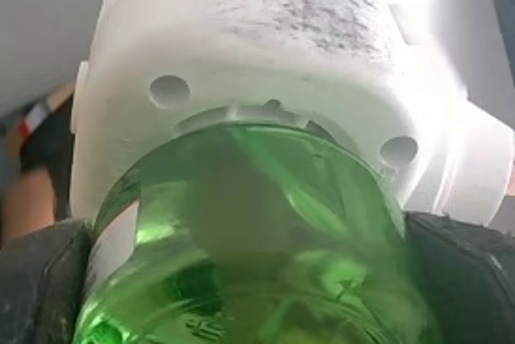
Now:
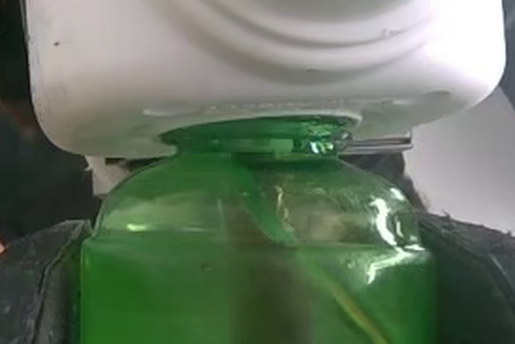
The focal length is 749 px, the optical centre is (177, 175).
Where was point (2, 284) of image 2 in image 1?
on the gripper
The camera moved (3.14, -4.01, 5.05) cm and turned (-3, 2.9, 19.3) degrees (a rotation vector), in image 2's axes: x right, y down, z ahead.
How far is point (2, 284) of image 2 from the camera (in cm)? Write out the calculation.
In image 1: it moves with the camera, so can't triangulate
Depth by eye ≈ 8.0 cm
